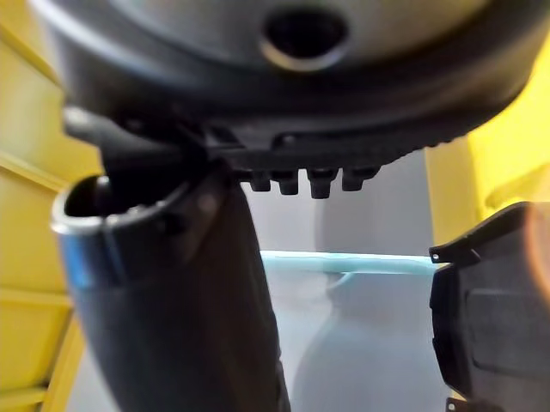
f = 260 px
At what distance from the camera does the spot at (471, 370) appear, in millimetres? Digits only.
127
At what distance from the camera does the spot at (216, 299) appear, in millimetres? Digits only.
62
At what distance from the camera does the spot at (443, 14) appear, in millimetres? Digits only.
45
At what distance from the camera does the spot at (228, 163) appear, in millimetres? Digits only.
61
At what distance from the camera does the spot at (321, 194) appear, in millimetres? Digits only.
140
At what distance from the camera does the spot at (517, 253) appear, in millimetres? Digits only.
204
